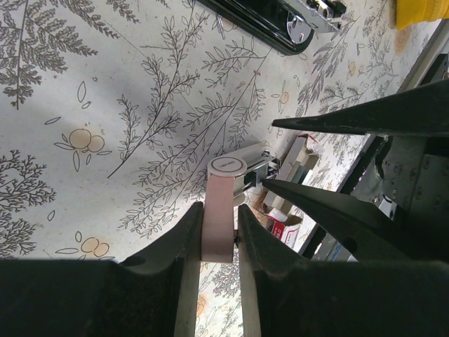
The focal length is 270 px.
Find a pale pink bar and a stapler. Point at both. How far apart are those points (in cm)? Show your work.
Pale pink bar: pixel (217, 234), depth ≈ 12.7 cm
Stapler: pixel (284, 24), depth ≈ 17.5 cm
Gap in the image plane ≈ 13.2 cm
Depth gap = 17.5 - 12.7 = 4.8 cm
Straight-line distance = sqrt(gap in the image plane^2 + depth gap^2) = sqrt(13.2^2 + 4.8^2) = 14.0 cm
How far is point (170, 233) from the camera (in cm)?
9.7
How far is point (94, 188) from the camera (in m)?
0.143
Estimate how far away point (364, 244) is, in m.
0.132
